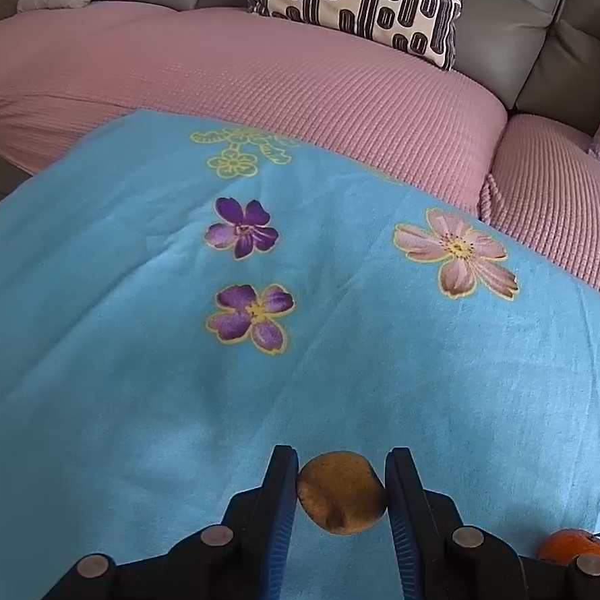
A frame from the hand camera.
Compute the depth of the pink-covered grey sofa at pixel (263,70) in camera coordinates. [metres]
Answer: Approximately 0.388 metres
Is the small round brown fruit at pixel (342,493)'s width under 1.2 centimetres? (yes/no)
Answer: No
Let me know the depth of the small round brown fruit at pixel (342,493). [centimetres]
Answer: Approximately 10.9 centimetres
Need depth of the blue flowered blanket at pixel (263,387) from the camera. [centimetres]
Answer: Approximately 17.4 centimetres
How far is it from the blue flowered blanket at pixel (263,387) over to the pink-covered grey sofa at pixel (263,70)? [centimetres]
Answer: Approximately 40.0 centimetres
